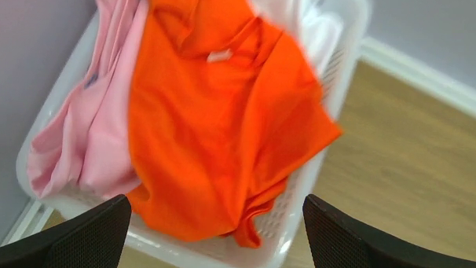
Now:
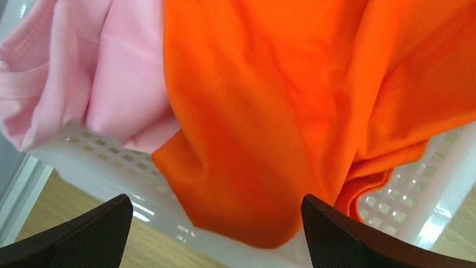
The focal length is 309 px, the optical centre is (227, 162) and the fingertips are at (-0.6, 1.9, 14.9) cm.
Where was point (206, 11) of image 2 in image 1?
[153, 116]
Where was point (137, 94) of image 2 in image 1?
[113, 163]
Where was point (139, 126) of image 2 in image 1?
[114, 181]
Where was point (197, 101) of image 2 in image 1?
[149, 164]
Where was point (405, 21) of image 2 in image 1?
[267, 115]
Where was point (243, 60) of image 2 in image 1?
[175, 142]
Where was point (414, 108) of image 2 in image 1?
[277, 161]
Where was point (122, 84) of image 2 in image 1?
[103, 158]
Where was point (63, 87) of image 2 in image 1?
[69, 160]
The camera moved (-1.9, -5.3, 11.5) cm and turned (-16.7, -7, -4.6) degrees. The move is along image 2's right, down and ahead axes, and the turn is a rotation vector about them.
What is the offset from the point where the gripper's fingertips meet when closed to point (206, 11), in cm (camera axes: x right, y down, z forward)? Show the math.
Same point in image 1: (153, 116)
Lens distortion: small, but the parallax is too slight for a reliable depth
Estimated depth ≈ 17.3 cm
Right of the camera = (x - centre x) · depth / focal length = (206 - 227) · 17.3 / 309 = -1.2 cm
Down from the camera = (y - centre y) · depth / focal length = (11 - 162) · 17.3 / 309 = -8.5 cm
Offset = (right, down, depth) - fingertips = (-1.2, -8.5, 17.3) - (-0.6, 1.9, 14.9) = (-0.6, -10.4, 2.4) cm
Would closing now pinch that exact spot? no
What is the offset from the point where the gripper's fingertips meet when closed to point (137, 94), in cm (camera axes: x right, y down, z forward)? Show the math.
Same point in image 1: (113, 163)
Lens distortion: small
Corrected for the turn = (113, 163) rotated by (16.7, 7, 4.6) degrees = (154, 64)
Parallax in y = 64 - 94 = -30 px
Pixels from centre = 64 - 162 = -98 px
Depth = (focal length · move down - pixels from centre · move ahead) / parallax = (309 · (-5.3) - (-98) · 11.5) / (-30) = (-1637.7 - (-1127)) / (-30) = -510.7 / (-30) = 17.0 cm
Right of the camera = (x - centre x) · depth / focal length = (137 - 227) · 17.0 / 309 = -5.0 cm
Down from the camera = (y - centre y) · depth / focal length = (94 - 162) · 17.0 / 309 = -3.7 cm
Offset = (right, down, depth) - fingertips = (-5.0, -3.7, 17.0) - (-0.6, 1.9, 14.9) = (-4.4, -5.6, 2.1) cm
Would closing now pinch that exact spot? no
